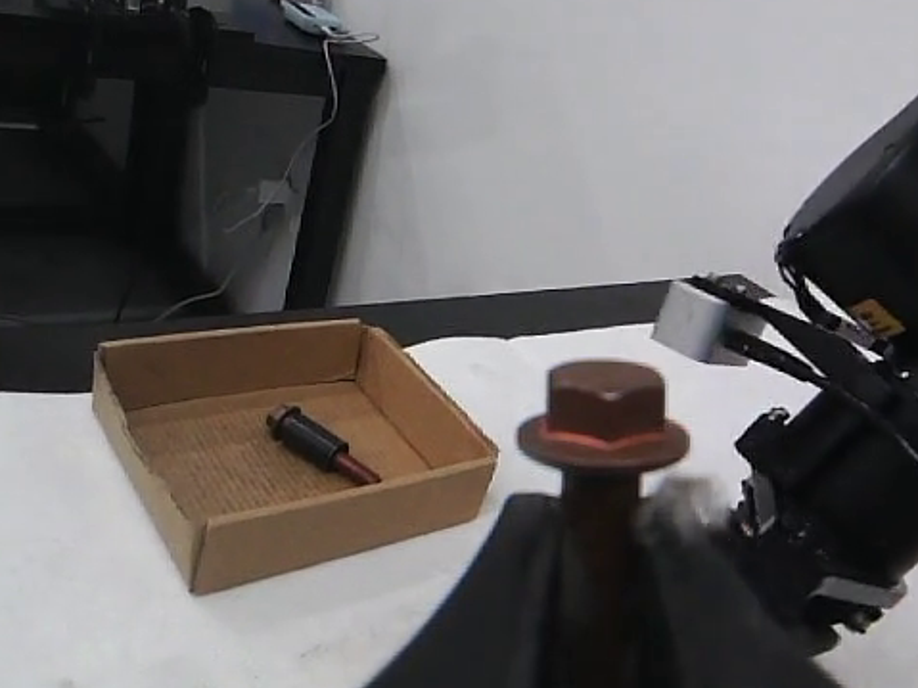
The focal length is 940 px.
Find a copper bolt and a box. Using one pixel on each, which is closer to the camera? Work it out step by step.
Copper bolt: at (596, 457), depth ≈ 9.9 cm
Box: at (330, 522), depth ≈ 43.8 cm
Compare the depths: 9.9 < 43.8
Closer to the camera: copper bolt
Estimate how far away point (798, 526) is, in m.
0.292
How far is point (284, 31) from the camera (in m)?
1.373
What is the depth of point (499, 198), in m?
1.266
